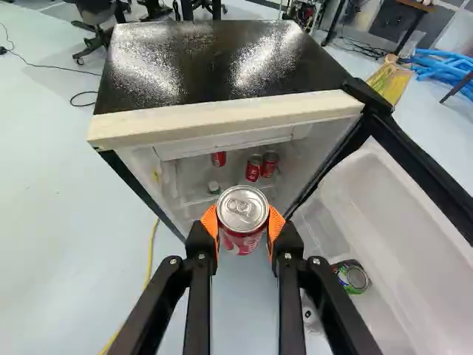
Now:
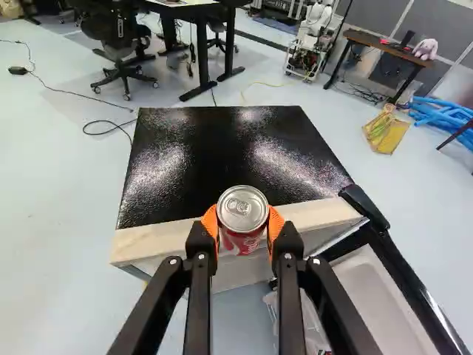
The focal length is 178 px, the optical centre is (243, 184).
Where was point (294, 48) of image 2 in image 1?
[287, 3]
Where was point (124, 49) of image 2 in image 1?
[103, 13]
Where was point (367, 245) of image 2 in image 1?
[370, 137]
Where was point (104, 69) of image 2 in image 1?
[85, 39]
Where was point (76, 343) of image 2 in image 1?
[86, 299]
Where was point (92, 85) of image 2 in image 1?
[74, 56]
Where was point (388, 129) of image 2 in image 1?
[390, 80]
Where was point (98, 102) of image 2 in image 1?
[83, 74]
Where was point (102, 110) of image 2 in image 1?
[87, 81]
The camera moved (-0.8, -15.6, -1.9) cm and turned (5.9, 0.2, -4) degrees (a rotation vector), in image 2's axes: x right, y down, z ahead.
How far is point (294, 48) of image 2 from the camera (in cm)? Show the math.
Same point in image 1: (287, 3)
Lens distortion: small
Without the rotation = (287, 3) rotated by (-5.9, -0.2, 4) degrees = (293, 40)
Disparity in y = 40 - 48 = -8 px, too small to triangulate
Depth by eye ≈ 272.2 cm
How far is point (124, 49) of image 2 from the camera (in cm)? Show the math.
Same point in image 1: (103, 13)
Lens distortion: too large to triangulate
Depth by eye ≈ 160.9 cm
